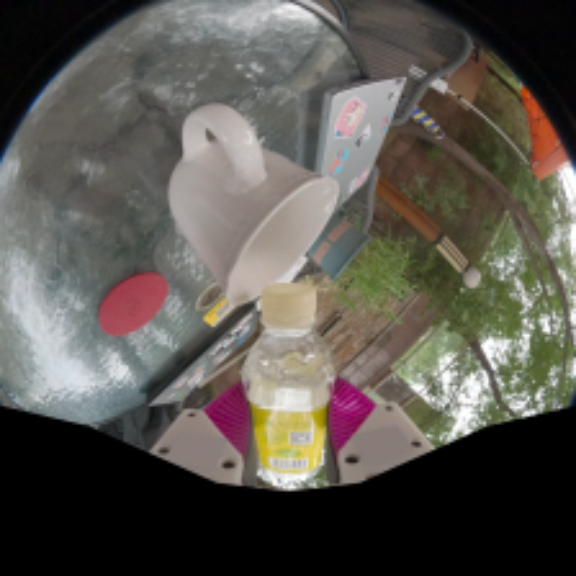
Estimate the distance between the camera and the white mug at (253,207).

93 millimeters

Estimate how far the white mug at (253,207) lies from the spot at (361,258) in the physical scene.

431 millimeters

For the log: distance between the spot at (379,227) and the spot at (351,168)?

2802 millimeters

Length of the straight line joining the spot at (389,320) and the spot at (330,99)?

3450 millimeters

